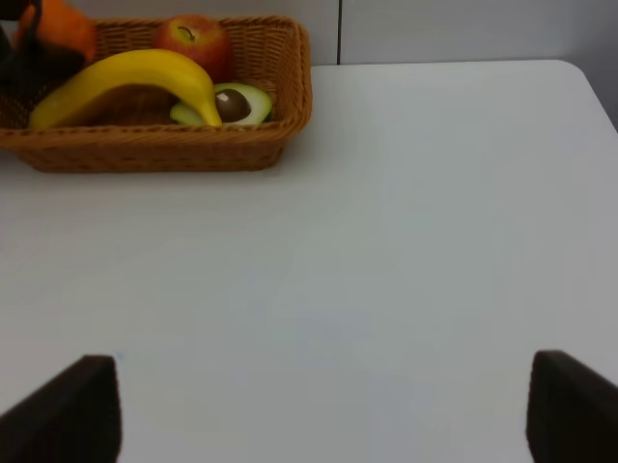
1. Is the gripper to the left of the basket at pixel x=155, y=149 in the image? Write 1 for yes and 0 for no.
0
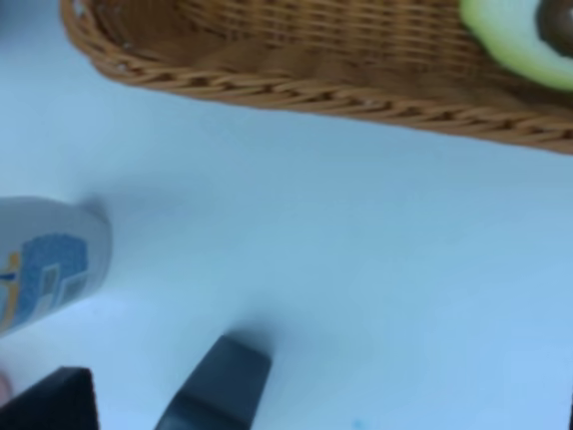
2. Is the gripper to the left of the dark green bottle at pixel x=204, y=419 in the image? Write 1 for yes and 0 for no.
0
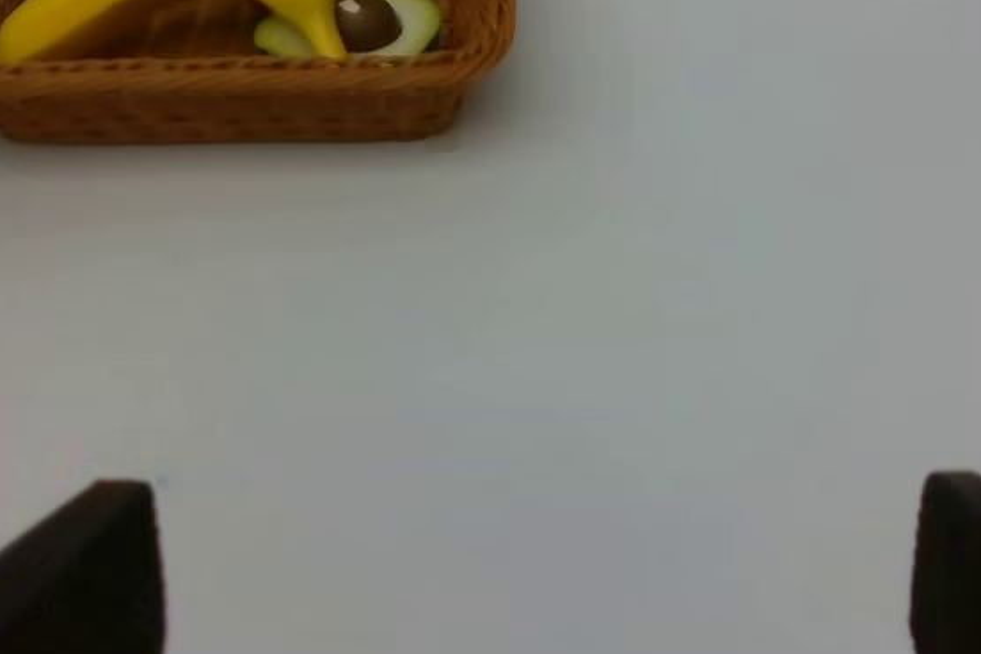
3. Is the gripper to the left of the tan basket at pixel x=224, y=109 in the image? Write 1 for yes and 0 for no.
0
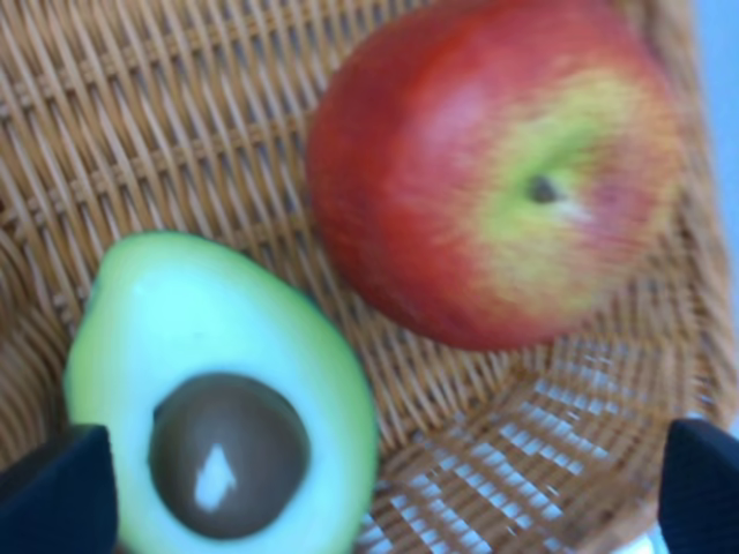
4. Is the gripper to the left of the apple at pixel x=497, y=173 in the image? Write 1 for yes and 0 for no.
1
